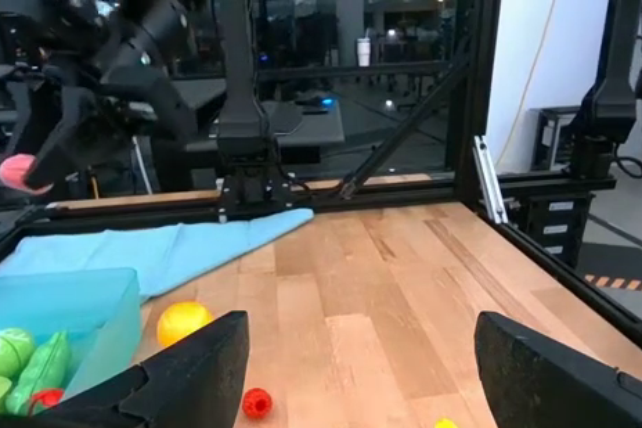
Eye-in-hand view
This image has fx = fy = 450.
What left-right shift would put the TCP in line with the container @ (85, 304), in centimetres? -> 25.3 cm to the left
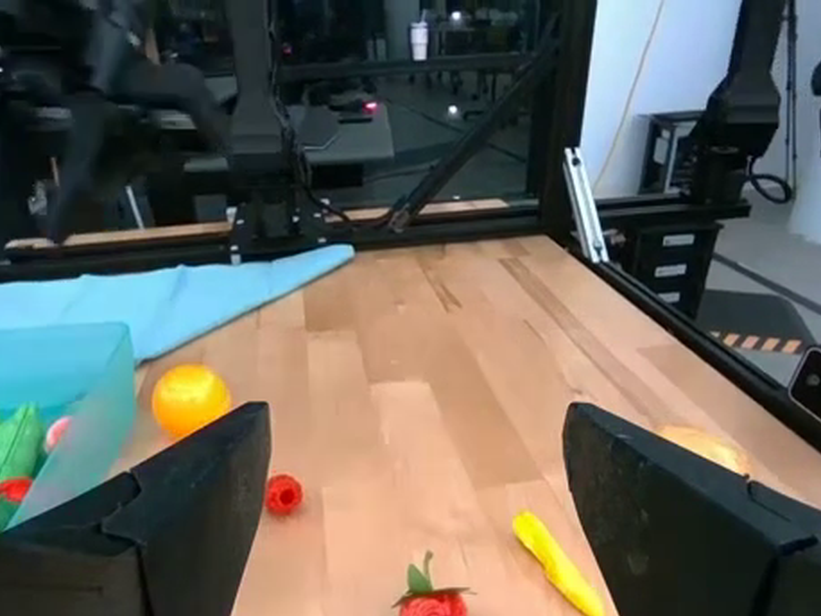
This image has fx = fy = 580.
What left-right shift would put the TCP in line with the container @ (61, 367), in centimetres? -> 25.0 cm to the left
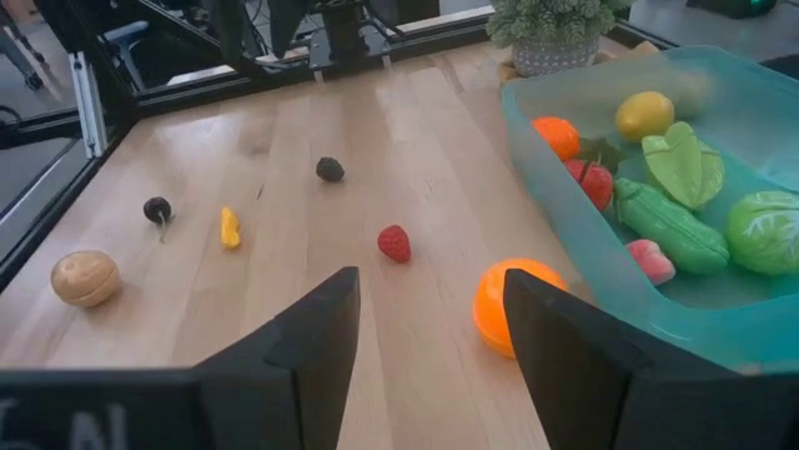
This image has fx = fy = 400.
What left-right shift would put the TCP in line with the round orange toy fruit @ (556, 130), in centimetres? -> 12.2 cm to the right
